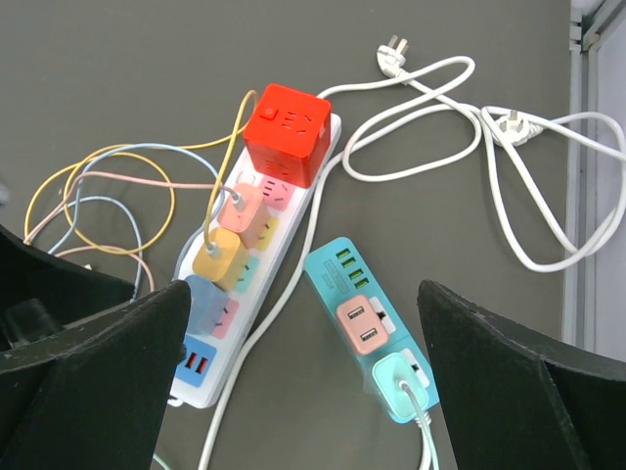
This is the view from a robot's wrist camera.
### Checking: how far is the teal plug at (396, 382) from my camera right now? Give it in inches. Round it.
The teal plug at (396, 382) sits about 11 in away.

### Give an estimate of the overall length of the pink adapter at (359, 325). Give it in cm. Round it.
Roughly 4 cm.

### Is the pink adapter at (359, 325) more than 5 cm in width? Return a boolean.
false

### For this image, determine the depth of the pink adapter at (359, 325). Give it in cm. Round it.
That's 28 cm.

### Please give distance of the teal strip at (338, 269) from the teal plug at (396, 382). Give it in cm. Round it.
I'd say 11 cm.

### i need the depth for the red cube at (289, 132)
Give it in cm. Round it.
Its depth is about 32 cm.

